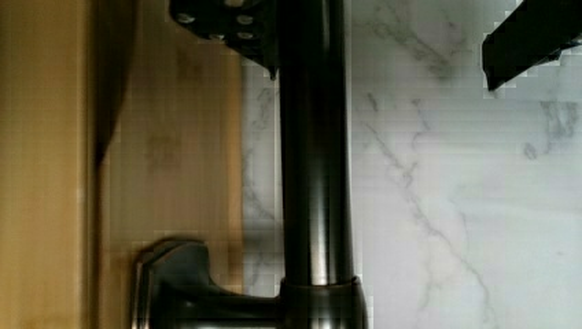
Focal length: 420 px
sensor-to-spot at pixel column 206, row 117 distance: 17.7 cm
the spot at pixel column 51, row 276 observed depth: 9.4 cm
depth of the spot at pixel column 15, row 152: 9.8 cm
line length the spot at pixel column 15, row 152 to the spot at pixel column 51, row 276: 3.0 cm
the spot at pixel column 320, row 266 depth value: 12.4 cm
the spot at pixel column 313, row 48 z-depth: 12.6 cm
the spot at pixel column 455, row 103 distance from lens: 21.0 cm
